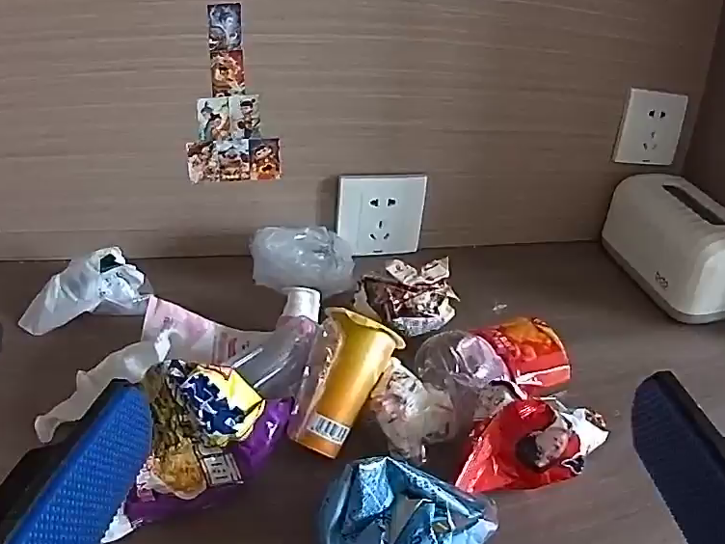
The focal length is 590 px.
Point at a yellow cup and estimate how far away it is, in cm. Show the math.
Position in the image: (356, 347)
Endpoints: (312, 449), (370, 319)
Apparent size = √((370 − 312)² + (449 − 319)²) = 142 px
Real size ≈ 8.9 cm
Distance = focal length × real size / apparent size = 590 × 8.9 / 142 = 37.0 cm
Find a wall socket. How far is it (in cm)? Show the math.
Position in the image: (378, 212)
Endpoints: (336, 214), (421, 214)
Apparent size = 421 − 336 = 85 px
Real size ≈ 8.3 cm
Distance = focal length × real size / apparent size = 590 × 8.3 / 85 = 57.6 cm
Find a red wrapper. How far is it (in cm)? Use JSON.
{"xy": [538, 443], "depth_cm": 32.6}
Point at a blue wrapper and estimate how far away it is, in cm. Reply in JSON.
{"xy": [393, 526], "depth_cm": 26.4}
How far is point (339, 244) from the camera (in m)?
0.542
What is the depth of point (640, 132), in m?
0.599
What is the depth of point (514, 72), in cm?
53.9
